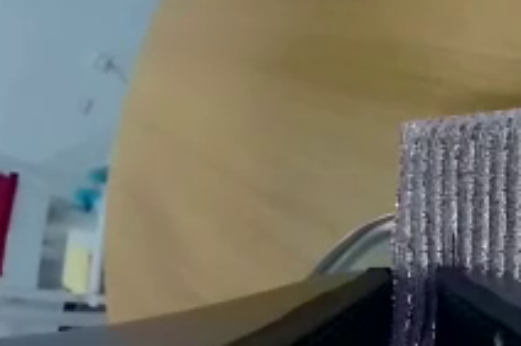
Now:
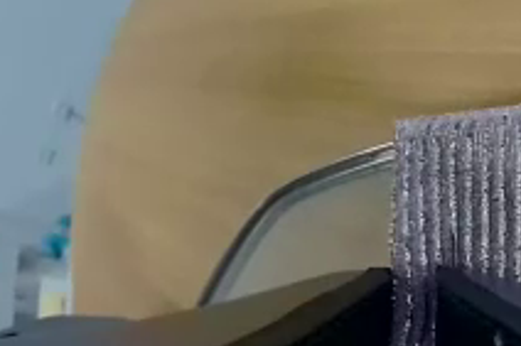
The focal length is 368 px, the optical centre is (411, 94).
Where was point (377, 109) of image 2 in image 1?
hidden
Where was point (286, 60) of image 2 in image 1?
[382, 54]
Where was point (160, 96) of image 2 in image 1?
[213, 76]
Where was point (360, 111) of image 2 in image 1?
hidden
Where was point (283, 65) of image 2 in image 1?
[379, 60]
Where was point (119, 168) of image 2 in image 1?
[160, 152]
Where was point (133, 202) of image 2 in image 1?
[177, 197]
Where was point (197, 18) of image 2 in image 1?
out of view
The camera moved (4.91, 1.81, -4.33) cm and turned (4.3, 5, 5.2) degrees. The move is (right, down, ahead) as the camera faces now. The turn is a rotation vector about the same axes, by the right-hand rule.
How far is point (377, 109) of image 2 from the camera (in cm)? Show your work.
Same point in image 1: hidden, so can't triangulate
Depth ~ 18.8 cm
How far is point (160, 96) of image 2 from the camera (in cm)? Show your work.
Same point in image 1: (213, 76)
Lens distortion: too large to triangulate
Depth ~ 29.7 cm
